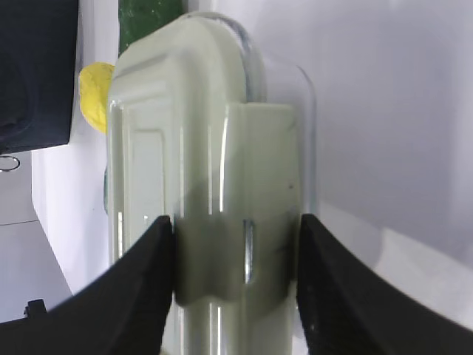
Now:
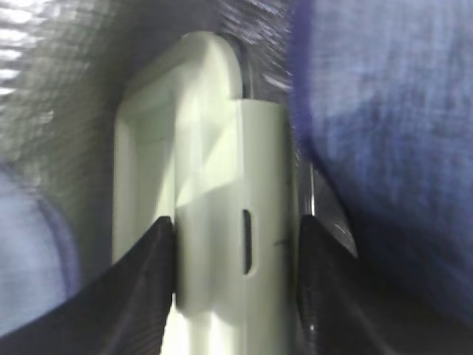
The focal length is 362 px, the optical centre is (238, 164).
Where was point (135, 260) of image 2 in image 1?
on the gripper
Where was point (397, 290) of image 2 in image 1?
on the gripper
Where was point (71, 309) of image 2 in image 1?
on the gripper
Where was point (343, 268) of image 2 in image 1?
on the gripper
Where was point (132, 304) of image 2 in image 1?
on the gripper
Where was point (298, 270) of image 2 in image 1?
on the gripper
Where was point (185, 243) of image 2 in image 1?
moved
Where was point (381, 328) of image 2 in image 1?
on the gripper
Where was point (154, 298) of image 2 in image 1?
on the gripper
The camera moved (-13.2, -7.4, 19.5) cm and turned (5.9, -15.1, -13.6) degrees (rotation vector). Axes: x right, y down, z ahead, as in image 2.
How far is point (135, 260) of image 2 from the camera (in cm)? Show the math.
Same point in image 1: it moves with the camera, so can't triangulate
Depth ~ 9.0 cm
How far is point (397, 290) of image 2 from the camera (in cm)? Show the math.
Same point in image 1: it moves with the camera, so can't triangulate
Depth ~ 7.8 cm
